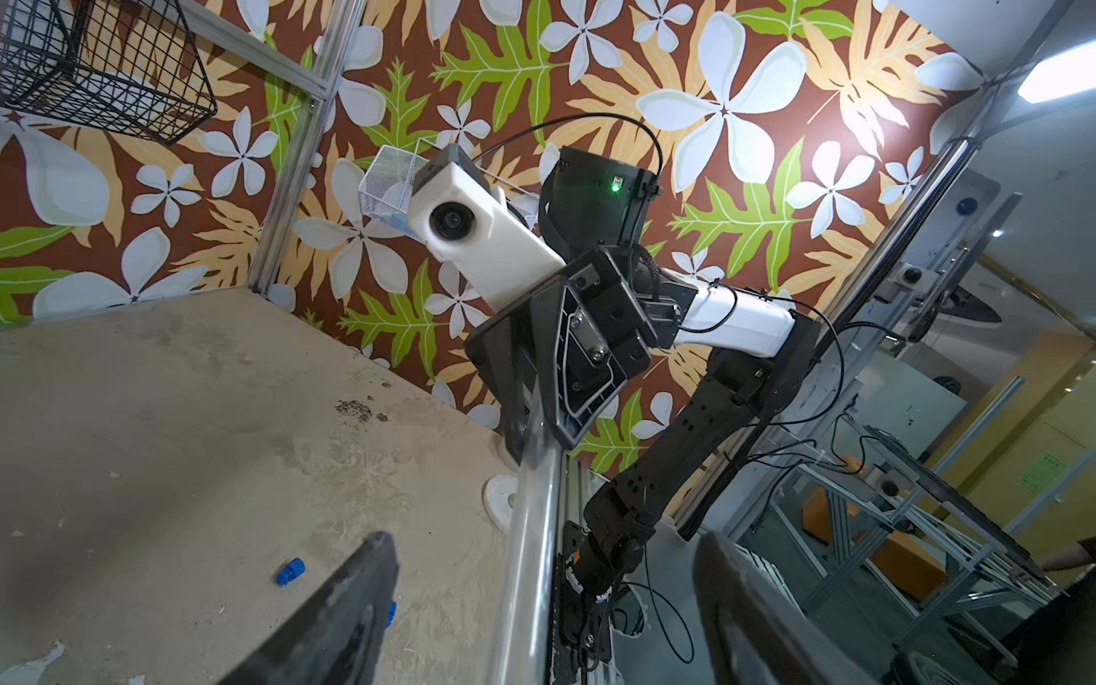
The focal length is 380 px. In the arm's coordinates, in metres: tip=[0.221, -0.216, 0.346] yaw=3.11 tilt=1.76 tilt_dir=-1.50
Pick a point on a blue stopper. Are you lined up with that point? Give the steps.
Blue stopper: pixel (294, 569)
Where the gripper would land, going straight down: (519, 601)
Gap right in the image ≈ -0.112 m
Gap up in the image ≈ 0.229 m
Image right, in the arm's axes = (cos(yaw), sin(yaw)) = (cos(3.11), sin(3.11)) = (-1.000, 0.032)
Image up, in the arm's axes = (-sin(yaw), cos(yaw)) = (-0.032, -1.000)
Move = gap right × image right + gap up × image up = -0.112 × (-1.000, 0.032) + 0.229 × (-0.032, -1.000) = (0.105, -0.233) m
Goal = tip + move = (0.221, -0.216) + (0.105, -0.233) = (0.326, -0.449) m
Distance to move = √(0.105² + (-0.233)²) = 0.256 m
Lined up (within 0.02 m)? 0.256 ≥ 0.02, so no
